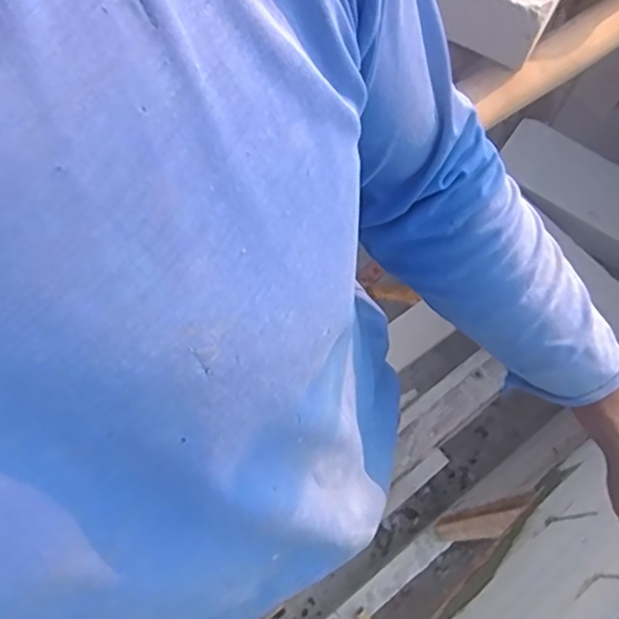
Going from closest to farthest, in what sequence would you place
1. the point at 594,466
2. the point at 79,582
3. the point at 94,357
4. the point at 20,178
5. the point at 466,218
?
the point at 20,178 < the point at 94,357 < the point at 79,582 < the point at 466,218 < the point at 594,466

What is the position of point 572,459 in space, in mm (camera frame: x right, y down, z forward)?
(552, 312, 1260)

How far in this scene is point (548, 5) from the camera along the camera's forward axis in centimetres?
70.9

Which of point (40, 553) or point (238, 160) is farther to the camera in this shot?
point (40, 553)

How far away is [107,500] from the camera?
201 millimetres

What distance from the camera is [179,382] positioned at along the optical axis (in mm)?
180

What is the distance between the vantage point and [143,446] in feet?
0.631

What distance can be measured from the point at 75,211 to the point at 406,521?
2588 millimetres

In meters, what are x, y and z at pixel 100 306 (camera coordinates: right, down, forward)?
(-0.051, -0.001, 0.155)

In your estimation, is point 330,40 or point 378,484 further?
point 378,484

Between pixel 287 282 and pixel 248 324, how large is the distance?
0.062 ft

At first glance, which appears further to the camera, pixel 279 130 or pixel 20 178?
pixel 279 130

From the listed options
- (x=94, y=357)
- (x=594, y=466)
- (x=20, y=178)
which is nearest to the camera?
(x=20, y=178)

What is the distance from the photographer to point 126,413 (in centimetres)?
17.8

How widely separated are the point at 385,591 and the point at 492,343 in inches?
86.55

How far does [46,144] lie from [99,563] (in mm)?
150

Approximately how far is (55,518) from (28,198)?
10.4cm

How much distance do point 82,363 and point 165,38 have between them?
0.271ft

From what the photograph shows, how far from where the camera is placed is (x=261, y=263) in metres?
0.183

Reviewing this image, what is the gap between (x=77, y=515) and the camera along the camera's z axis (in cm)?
19.7

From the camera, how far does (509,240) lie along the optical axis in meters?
0.354

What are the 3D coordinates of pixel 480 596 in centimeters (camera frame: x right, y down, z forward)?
(27.0, 44.8, 96.7)

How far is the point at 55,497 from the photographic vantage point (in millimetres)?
188
